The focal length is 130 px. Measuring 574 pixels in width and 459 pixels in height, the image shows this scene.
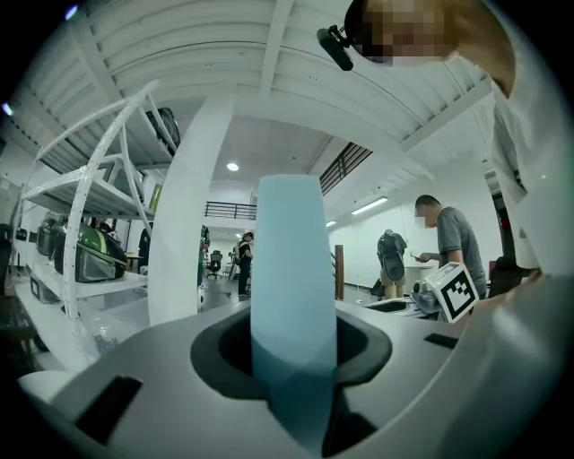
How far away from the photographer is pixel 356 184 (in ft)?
8.79

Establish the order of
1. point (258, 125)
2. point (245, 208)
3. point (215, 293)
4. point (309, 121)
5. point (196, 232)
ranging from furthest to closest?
1. point (245, 208)
2. point (258, 125)
3. point (215, 293)
4. point (309, 121)
5. point (196, 232)

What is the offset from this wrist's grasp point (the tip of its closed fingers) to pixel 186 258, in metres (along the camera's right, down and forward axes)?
(-0.618, 0.108, 0.577)

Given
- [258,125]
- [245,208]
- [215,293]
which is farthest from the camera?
[245,208]

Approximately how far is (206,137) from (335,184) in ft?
10.59

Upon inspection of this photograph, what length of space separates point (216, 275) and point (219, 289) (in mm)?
2007

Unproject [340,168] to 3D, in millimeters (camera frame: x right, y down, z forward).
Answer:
(1383, -1726, 3333)

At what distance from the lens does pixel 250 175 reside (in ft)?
22.84

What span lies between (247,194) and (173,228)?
269.66 inches

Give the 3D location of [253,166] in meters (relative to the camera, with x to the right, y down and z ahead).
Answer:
(-1.849, -3.383, 6.451)

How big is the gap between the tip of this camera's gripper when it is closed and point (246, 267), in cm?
333.3

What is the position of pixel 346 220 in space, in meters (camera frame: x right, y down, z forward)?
(2.121, -0.395, 4.762)

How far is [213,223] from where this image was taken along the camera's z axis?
6087mm

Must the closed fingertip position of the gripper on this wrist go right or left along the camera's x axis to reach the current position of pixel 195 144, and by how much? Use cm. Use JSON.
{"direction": "left", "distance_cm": 64.6}

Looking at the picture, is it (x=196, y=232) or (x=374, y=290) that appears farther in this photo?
(x=374, y=290)

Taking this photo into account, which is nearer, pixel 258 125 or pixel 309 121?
pixel 309 121

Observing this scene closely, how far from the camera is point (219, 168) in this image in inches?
241.99

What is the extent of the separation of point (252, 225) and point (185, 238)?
239.38 inches

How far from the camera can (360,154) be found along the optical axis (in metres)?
2.54

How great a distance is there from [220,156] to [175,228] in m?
6.66

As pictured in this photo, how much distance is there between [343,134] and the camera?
133.4cm

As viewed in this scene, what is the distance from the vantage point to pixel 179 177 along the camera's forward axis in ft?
2.16

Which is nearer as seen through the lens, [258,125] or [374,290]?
[374,290]

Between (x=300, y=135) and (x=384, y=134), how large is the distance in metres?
4.39

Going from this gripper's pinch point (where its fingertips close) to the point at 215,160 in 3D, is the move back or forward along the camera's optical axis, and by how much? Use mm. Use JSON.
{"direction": "forward", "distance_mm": 856}

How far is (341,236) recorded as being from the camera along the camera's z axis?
497.9 cm

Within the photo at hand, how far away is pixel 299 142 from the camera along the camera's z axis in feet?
17.09
